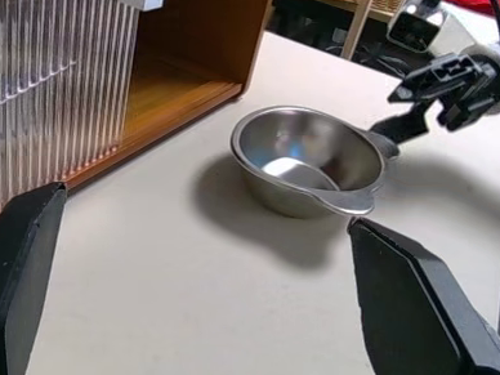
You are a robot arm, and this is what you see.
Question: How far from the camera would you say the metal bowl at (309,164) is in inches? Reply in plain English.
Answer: It's roughly 17 inches from the lens.

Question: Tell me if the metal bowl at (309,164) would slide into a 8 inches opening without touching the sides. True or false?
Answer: true

